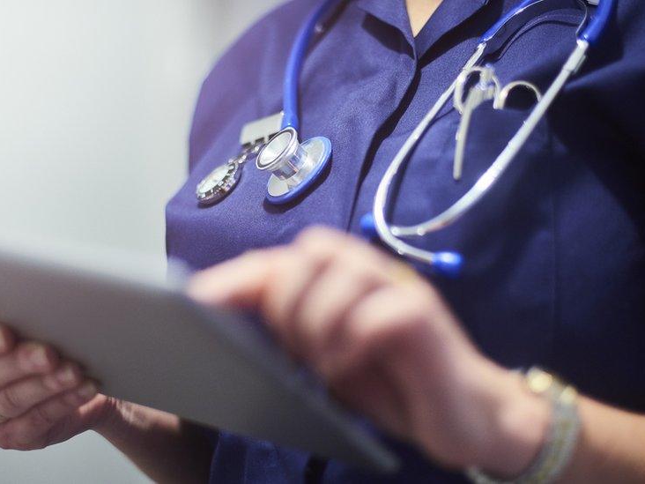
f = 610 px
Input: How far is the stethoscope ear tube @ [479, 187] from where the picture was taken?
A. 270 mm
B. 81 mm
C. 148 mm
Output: A
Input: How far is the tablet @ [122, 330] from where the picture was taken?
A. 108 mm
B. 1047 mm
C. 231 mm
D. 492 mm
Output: C
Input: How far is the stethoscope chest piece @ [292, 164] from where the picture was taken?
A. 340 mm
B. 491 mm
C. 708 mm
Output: A
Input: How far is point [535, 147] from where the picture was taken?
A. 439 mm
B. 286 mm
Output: B
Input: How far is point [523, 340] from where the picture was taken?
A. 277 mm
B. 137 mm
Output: A
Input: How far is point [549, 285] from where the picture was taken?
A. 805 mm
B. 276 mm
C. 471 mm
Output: B
